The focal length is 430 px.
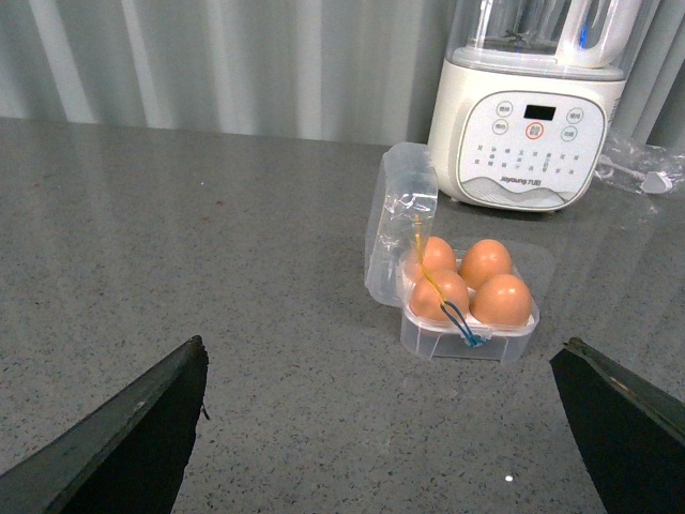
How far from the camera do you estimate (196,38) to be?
2.268 ft

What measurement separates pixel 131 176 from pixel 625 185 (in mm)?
733

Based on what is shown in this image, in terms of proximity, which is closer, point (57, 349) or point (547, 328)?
point (57, 349)

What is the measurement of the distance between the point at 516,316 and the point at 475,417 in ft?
0.250

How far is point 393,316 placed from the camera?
35.6cm

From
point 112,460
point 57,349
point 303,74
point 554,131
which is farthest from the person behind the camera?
point 303,74

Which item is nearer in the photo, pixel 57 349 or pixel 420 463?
pixel 420 463

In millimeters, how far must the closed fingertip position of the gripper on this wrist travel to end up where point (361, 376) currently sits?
206

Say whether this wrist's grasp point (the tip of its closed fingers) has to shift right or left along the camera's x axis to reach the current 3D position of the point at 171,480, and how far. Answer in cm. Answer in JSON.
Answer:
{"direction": "left", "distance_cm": 4.3}

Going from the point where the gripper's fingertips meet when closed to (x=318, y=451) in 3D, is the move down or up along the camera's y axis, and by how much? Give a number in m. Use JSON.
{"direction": "down", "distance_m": 0.089}

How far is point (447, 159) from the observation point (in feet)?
1.688

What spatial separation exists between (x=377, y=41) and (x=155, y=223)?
457mm

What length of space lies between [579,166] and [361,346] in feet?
1.139

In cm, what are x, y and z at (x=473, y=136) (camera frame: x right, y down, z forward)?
(14.9, -14.3, 48.3)

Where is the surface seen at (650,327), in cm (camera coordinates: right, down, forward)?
(26.8, 5.6, 36.7)

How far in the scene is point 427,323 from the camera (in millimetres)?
303

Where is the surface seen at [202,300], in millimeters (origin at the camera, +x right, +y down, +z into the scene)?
(-118, 32, 362)

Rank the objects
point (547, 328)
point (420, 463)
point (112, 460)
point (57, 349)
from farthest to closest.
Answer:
1. point (547, 328)
2. point (57, 349)
3. point (420, 463)
4. point (112, 460)

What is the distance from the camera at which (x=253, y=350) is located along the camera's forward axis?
315 millimetres

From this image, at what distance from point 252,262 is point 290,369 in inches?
5.78

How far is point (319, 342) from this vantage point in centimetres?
32.6

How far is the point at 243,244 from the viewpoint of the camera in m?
0.443

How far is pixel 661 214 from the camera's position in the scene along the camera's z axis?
1.862 ft

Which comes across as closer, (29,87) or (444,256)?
(444,256)

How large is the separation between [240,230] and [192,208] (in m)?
0.084

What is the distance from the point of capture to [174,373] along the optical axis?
0.275ft

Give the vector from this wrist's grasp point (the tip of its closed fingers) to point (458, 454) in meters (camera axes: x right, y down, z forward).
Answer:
(0.060, 0.092, 0.150)
